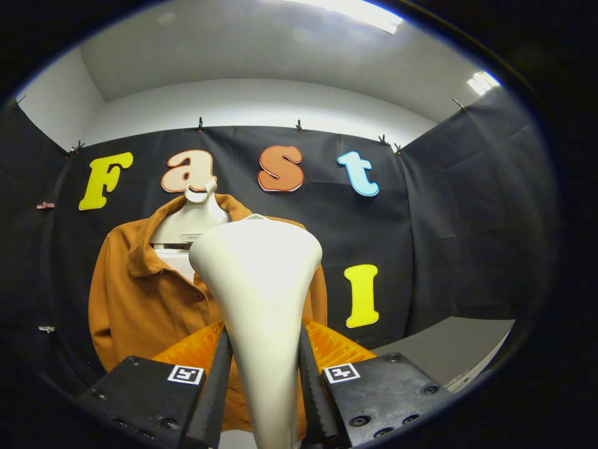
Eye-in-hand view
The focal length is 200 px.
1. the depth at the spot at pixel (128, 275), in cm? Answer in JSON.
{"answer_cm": 24}
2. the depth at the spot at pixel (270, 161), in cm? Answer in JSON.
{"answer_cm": 86}
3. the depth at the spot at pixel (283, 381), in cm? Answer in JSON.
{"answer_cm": 8}
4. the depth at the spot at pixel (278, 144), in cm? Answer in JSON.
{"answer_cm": 91}
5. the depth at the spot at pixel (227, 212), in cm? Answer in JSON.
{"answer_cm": 34}
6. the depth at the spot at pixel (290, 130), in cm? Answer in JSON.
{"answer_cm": 96}
